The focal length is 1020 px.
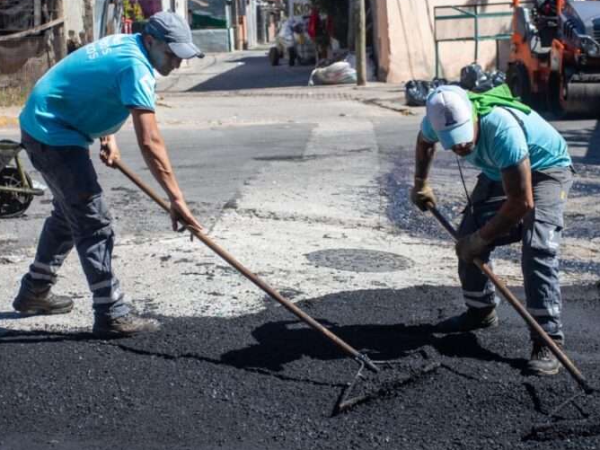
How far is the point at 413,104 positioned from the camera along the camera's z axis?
1820 cm

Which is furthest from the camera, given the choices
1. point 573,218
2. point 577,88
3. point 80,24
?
point 80,24

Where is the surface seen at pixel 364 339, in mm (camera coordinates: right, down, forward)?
(327, 580, 5222)

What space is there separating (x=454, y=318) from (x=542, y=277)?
78 centimetres

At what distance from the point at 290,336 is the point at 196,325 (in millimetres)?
534

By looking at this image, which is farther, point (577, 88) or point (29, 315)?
point (577, 88)

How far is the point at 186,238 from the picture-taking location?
7.60 meters

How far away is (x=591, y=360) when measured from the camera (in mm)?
4952

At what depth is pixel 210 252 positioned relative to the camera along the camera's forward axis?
713 cm

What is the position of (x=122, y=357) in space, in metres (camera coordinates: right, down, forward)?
(-0.85, 0.64, 4.91)

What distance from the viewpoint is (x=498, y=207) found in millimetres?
5049

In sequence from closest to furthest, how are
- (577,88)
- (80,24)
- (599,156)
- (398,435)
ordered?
(398,435), (599,156), (577,88), (80,24)

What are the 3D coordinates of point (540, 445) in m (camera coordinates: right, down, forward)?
(0.93, 0.85, 3.98)

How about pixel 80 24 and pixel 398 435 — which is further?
pixel 80 24

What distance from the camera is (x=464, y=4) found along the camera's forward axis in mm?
24013

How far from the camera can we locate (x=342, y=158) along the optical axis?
38.6 feet

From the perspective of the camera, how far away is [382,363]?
4.72m

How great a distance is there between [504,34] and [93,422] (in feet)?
59.6

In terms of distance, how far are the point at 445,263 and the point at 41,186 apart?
3644 millimetres

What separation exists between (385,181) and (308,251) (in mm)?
3040

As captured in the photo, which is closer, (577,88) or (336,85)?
(577,88)

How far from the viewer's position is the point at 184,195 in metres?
9.54

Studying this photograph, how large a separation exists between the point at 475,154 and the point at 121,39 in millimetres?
1790
